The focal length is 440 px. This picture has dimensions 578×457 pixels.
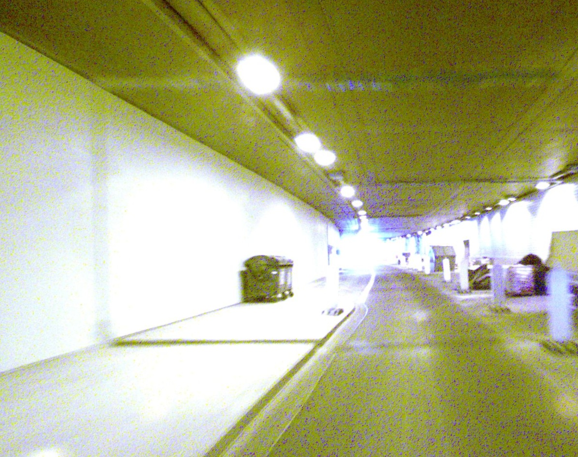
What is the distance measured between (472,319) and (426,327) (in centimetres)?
143

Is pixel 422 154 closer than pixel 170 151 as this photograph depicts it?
No

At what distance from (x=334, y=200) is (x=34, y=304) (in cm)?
1700

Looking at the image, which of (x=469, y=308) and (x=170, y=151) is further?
(x=469, y=308)

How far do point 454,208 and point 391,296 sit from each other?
13.3 metres

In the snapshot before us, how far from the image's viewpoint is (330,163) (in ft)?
41.5

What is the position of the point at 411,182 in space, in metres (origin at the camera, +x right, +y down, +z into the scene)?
(4.88, -1.86, 16.85)

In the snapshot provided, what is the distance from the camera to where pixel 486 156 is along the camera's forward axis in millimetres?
11847

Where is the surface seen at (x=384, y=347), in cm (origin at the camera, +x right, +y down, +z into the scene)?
(173, 212, 767)

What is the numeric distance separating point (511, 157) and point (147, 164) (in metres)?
9.34

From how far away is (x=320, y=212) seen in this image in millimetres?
29274

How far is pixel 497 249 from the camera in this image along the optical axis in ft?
89.2

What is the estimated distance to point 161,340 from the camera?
9.17 m

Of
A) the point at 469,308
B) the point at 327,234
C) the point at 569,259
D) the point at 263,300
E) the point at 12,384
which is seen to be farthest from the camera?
the point at 327,234

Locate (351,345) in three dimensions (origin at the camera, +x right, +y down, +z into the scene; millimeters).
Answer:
(1224, 2173, 8167)

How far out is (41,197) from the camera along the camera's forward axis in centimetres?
744

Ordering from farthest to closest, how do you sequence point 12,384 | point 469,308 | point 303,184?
point 303,184 → point 469,308 → point 12,384

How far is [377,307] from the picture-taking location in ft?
44.9

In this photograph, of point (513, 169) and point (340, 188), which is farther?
point (340, 188)

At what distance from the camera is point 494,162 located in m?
12.8

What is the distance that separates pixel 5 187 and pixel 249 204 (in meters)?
8.80

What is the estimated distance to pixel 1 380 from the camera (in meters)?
6.70

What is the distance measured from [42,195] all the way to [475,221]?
1258 inches
